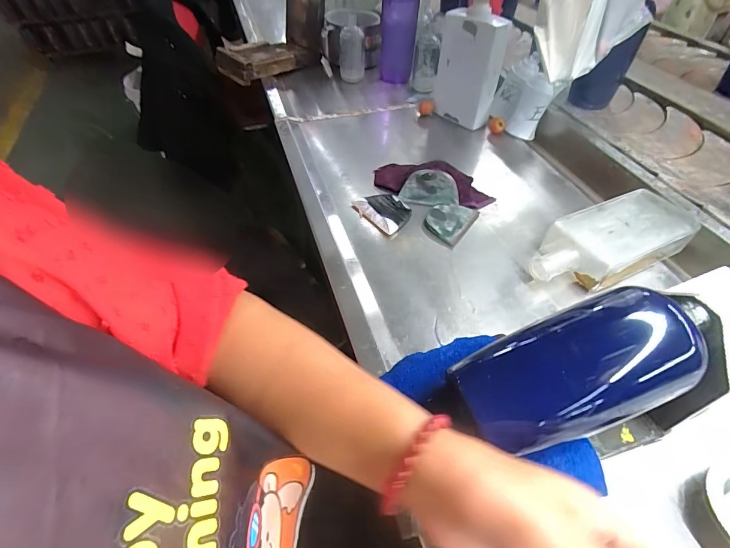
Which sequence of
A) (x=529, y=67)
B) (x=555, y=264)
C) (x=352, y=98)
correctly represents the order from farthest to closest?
1. (x=352, y=98)
2. (x=529, y=67)
3. (x=555, y=264)

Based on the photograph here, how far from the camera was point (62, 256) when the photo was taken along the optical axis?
19.6 centimetres

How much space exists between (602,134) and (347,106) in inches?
18.94

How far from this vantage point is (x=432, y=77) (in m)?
0.851

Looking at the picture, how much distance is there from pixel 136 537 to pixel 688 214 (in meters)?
0.634

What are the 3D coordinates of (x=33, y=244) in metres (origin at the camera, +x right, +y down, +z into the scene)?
(-0.158, -0.014, 0.184)

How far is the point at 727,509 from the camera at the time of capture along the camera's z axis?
302mm

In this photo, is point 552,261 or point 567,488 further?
point 552,261

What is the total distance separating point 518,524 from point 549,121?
71.4 cm

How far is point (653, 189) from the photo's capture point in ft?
1.764

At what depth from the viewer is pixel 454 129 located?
0.753 m

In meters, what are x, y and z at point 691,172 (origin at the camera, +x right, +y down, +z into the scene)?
(0.495, -0.154, 0.585)

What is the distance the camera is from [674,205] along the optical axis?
50.4cm

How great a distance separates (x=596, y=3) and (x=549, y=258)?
1.017 feet

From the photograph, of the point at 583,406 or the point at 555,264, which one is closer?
the point at 583,406

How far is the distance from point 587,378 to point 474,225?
1.011 ft

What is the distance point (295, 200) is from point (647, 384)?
1.413 meters

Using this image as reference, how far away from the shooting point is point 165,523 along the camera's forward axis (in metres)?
0.173

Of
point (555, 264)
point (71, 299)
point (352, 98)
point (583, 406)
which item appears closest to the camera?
point (71, 299)

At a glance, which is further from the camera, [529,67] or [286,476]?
[529,67]

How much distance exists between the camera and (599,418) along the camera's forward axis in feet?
0.872

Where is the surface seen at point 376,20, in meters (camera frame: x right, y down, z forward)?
(0.026, -0.590, 0.897)

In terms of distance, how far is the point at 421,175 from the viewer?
57.0 cm
